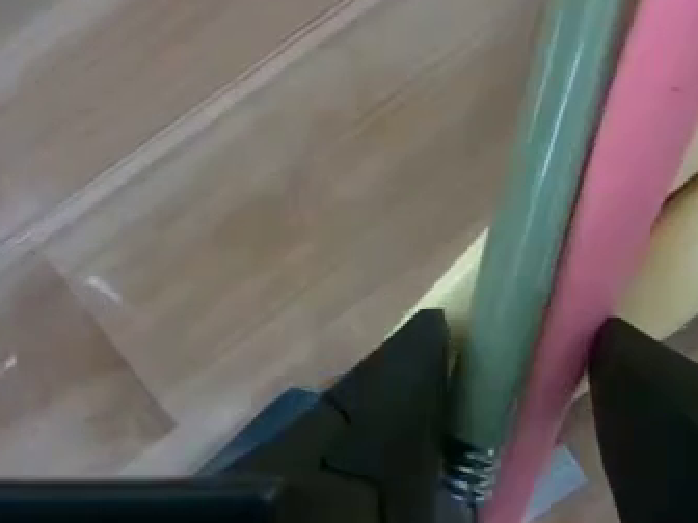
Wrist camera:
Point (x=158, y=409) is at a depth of 123 mm.
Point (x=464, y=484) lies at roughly 97 mm from the camera.
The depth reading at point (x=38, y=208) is 119 mm.
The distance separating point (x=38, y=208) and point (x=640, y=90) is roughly 96 mm.
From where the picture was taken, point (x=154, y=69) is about 111 mm away.
